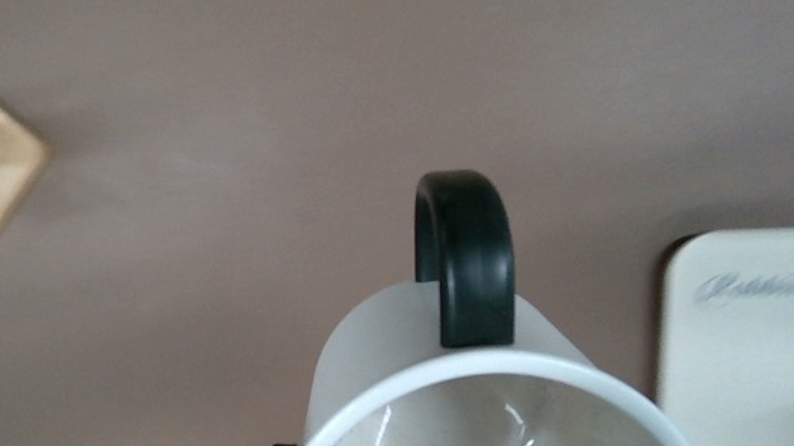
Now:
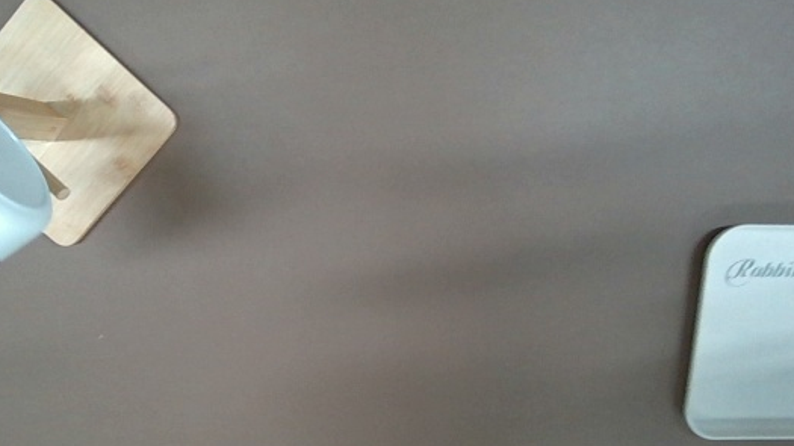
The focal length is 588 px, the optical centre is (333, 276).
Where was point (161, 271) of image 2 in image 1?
[43, 308]
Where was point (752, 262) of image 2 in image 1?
[734, 277]
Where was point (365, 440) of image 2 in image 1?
out of view
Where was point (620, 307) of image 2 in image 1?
[565, 337]
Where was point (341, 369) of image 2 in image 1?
[239, 412]
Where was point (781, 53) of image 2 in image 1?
[750, 14]
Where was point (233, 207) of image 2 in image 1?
[110, 238]
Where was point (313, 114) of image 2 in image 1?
[185, 131]
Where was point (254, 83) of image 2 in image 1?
[120, 103]
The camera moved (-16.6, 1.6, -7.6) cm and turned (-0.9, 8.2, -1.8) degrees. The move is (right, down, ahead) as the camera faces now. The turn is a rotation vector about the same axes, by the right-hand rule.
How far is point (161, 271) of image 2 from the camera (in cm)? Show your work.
Same point in image 1: (43, 308)
Lens distortion: small
Without the rotation = (43, 308) rotated by (0.9, -8.2, 1.8) degrees = (-71, 290)
Parallax in x = -71 - 161 = -232 px
Pixels from centre = -71 - 333 = -404 px
Depth = (focal length · move right - pixels from centre · move ahead) / parallax = (588 · (-16.6) - (-404) · (-7.6)) / (-232) = (-9760.8 - 3070.4) / (-232) = -12831.2 / (-232) = 55.3 cm
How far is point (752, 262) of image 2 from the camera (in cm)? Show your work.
Same point in image 1: (734, 277)
Lens distortion: small
Without the rotation = (734, 277) rotated by (0.9, -8.2, 1.8) degrees = (621, 278)
Parallax in x = 621 - 752 = -131 px
Pixels from centre = 621 - 333 = 288 px
Depth = (focal length · move right - pixels from centre · move ahead) / parallax = (588 · (-16.6) - 288 · (-7.6)) / (-131) = (-9760.8 - (-2188.8)) / (-131) = -7572 / (-131) = 57.8 cm
